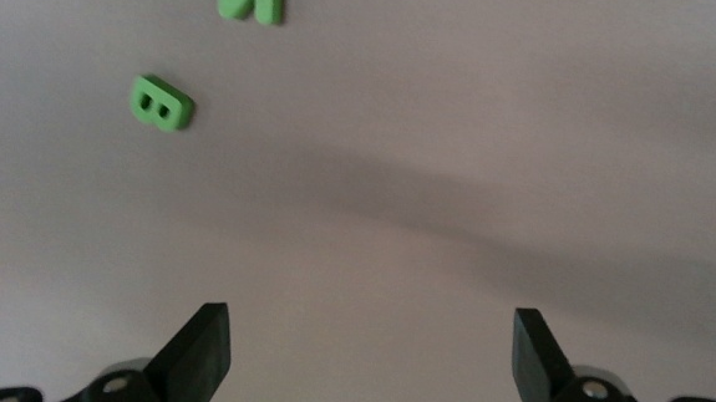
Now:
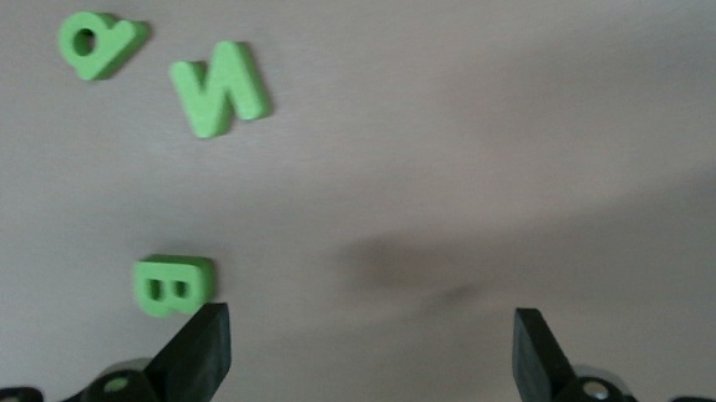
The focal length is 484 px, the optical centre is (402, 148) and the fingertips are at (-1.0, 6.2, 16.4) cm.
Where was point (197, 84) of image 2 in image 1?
out of view
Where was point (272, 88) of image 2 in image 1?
[288, 7]
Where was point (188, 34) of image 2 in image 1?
out of view
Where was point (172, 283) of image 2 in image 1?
[159, 105]
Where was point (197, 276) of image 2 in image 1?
[178, 110]
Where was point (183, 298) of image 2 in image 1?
[163, 118]
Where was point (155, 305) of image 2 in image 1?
[141, 112]
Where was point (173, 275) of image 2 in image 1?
[162, 100]
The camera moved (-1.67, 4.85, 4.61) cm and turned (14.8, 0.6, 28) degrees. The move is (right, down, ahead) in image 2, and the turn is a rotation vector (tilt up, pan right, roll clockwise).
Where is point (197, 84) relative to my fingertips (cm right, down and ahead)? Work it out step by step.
Same point in image 1: out of view, so can't triangulate
Depth by eye ≈ 18.9 cm
Right of the camera = (x - centre x) × depth / focal length = (197 - 402) × 18.9 / 484 = -8.0 cm
Down from the camera = (y - centre y) × depth / focal length = (84 - 148) × 18.9 / 484 = -2.5 cm
From the fingertips = (right, down, depth) - fingertips = (-8.0, -2.5, 18.9) - (-1.0, 6.2, 16.4) = (-7.0, -8.7, 2.5) cm
Between the fingers? no
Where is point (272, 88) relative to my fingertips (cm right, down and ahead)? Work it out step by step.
Same point in image 1: (288, 7)
Lens distortion: small
Without the rotation = (288, 7) rotated by (-14.8, -0.6, -28) degrees = (264, 200)
Parallax in y = 200 - 88 = 112 px
Pixels from centre = 200 - 148 = 52 px
Depth = (focal length × move down - pixels from centre × move ahead) / parallax = (484 × 4.85 - 52 × 4.61) / 112 = (2347.4 - 239.72) / 112 = 2107.68 / 112 = 18.8 cm
Right of the camera = (x - centre x) × depth / focal length = (272 - 402) × 18.8 / 484 = -5.0 cm
Down from the camera = (y - centre y) × depth / focal length = (88 - 148) × 18.8 / 484 = -2.3 cm
From the fingertips = (right, down, depth) - fingertips = (-5.0, -2.3, 18.8) - (-1.0, 6.2, 16.4) = (-4.0, -8.5, 2.4) cm
Between the fingers? no
